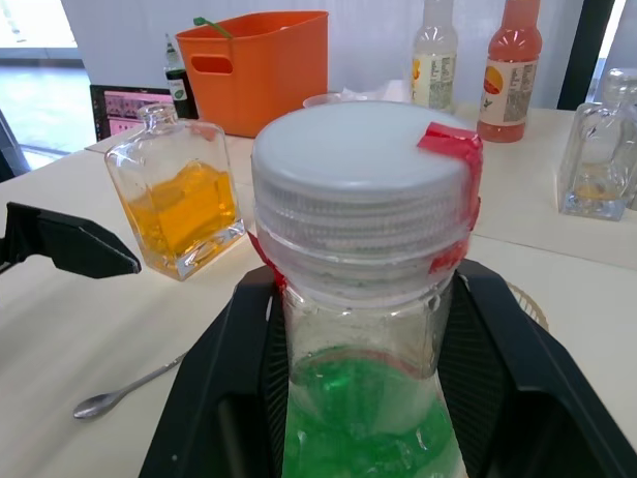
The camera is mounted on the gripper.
- How far into the scene is the cap at pixel column 366, row 174, counting from the camera (centimetres)? No need to be exact.
- It's 6 cm away.
- How far is the surface at column 425, row 290 from where the picture was taken (centimetres)? No need to be exact.
- Approximately 7 cm.
- checking depth order, the surface at column 449, row 330 or the surface at column 162, row 192 nearer the camera?
- Should be the surface at column 449, row 330.
- At what distance from the camera does the surface at column 56, row 396 appear (centimetres)? No need to be exact.
- The depth is 26 cm.
- I need to know if the surface at column 3, row 259 is closer than 10 cm to the camera. Write 1 for yes and 0 for no.
- 0
- How far back from the lens is the surface at column 56, row 374 (centimetres)? No need to be exact.
- Around 28 cm.
- Looking at this photo, what's the depth of the surface at column 331, row 138 (centimetres)? No need to be exact.
- Somewhere near 7 cm.
